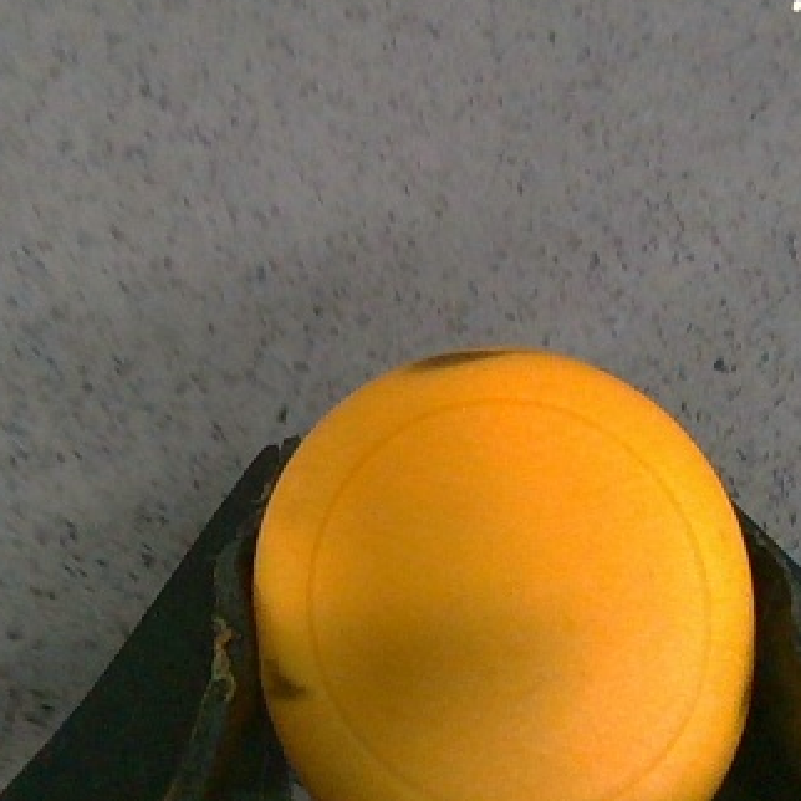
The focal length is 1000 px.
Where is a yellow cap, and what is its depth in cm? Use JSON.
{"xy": [503, 603], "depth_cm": 7.2}
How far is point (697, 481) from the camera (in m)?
0.078
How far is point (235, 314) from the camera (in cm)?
21.1
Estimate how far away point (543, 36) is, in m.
0.259
